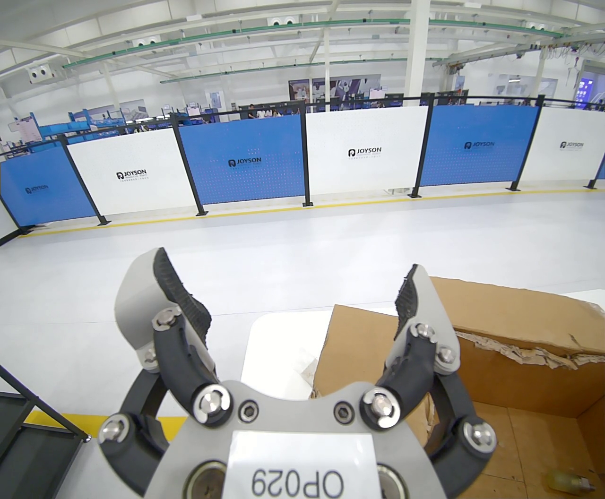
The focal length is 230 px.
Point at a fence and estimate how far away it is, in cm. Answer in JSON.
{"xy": [366, 146], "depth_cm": 258.7}
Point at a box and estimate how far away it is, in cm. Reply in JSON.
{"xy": [536, 340], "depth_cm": 27.2}
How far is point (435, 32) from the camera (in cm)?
653.1
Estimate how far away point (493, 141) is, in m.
2.56
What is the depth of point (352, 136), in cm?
252.9
